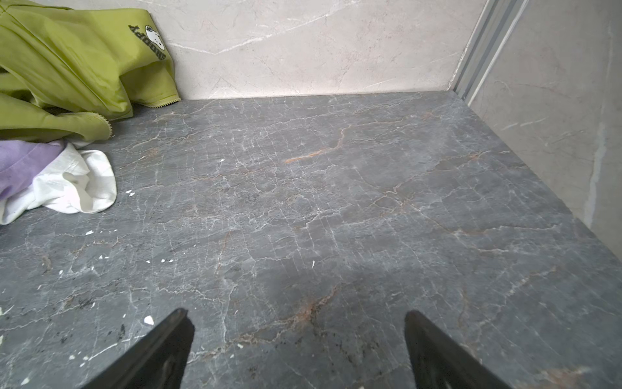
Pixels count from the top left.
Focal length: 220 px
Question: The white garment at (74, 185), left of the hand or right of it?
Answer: Confirmed: left.

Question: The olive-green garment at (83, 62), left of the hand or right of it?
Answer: Confirmed: left.

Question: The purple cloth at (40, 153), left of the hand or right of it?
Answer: Confirmed: left.

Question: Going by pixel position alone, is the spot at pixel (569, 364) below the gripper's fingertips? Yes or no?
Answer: Yes.

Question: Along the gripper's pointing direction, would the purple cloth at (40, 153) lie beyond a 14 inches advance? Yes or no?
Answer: No.

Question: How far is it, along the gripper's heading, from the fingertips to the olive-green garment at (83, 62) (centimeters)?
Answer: I'd say 26.4 centimeters.

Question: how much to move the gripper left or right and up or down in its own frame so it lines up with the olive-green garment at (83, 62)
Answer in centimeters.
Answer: It's 27.3 centimeters to the left and 10.4 centimeters up.

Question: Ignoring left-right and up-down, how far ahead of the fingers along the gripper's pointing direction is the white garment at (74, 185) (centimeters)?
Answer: About 14.4 centimeters.

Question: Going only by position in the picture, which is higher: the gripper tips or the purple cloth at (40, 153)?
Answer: In the picture, the purple cloth at (40, 153) appears higher than the gripper tips.

